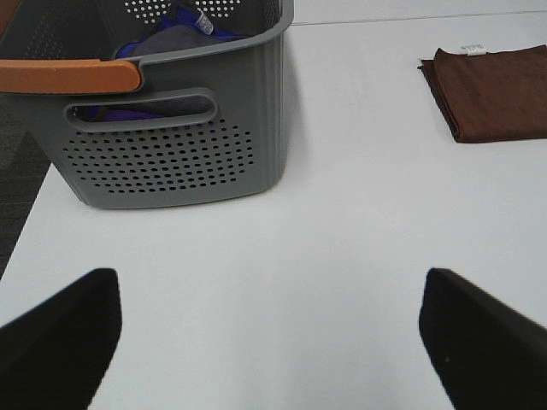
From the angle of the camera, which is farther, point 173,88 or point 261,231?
point 261,231

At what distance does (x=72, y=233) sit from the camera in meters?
0.436

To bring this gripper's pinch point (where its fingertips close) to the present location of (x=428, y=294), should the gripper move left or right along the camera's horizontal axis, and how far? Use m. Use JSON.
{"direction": "right", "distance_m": 0.043}

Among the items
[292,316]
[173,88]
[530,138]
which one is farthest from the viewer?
[530,138]

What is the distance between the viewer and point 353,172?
0.463 meters

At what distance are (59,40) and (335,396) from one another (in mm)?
452

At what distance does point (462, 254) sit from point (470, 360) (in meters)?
0.322

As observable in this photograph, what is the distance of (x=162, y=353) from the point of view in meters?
0.351

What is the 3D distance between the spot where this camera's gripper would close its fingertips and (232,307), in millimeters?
265

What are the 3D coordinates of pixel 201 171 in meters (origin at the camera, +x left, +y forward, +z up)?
(0.067, 0.401, 0.014)

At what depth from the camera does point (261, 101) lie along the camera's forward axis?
1.134 feet

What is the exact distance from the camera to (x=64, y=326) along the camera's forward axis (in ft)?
0.295

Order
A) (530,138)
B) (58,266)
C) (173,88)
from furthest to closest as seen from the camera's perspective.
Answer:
(530,138), (58,266), (173,88)

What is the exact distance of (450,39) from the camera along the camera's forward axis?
605 mm

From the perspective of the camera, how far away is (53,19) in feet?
1.507

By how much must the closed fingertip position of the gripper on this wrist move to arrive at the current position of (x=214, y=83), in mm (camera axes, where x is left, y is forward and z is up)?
(44, 201, 110)

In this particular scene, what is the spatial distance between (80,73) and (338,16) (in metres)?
0.479

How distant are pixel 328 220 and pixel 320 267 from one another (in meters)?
0.054

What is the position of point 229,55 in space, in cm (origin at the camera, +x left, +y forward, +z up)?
(3.1, 30.4, 9.4)

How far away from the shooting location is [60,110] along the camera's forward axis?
0.332 m

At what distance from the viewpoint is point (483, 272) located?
37.9 cm

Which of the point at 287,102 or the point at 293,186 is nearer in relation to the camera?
the point at 293,186

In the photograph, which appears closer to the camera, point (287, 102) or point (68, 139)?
point (68, 139)

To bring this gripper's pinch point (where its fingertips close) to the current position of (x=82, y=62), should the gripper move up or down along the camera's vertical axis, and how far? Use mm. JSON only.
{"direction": "up", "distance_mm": 118}

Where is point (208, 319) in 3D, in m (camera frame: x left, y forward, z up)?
(0.055, 0.367, -0.116)

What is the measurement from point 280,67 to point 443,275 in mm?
267
